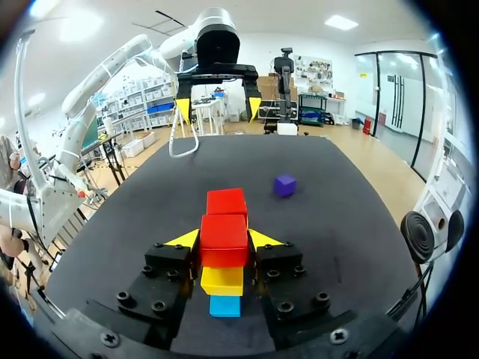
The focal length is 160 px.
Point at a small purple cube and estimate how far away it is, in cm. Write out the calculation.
Pixel: (285, 183)
Edges: (285, 174), (285, 197)
Apparent span = 197 - 174 = 23 px
Actual span ≈ 4.4 cm
Distance from the camera = focal length × actual span / apparent span = 160 × 4.4 / 23 = 30.6 cm
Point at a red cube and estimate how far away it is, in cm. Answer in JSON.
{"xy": [223, 237], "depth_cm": 9.2}
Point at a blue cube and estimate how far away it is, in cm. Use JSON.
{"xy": [223, 307], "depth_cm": 11.6}
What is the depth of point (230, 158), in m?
0.451
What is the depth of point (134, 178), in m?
0.405
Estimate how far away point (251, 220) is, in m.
0.255
